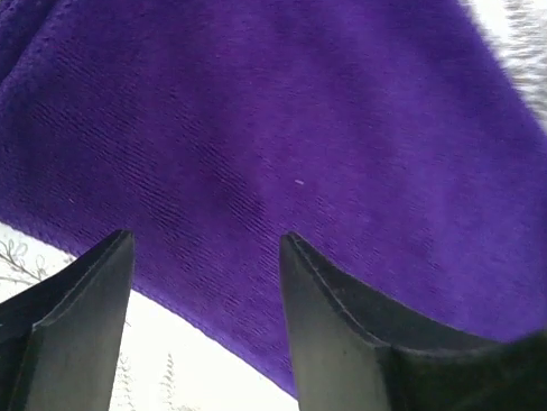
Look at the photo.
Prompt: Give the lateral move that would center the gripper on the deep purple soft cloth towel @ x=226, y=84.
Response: 0.7 centimetres right, approximately.

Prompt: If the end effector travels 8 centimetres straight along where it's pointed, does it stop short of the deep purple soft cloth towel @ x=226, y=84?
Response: No.

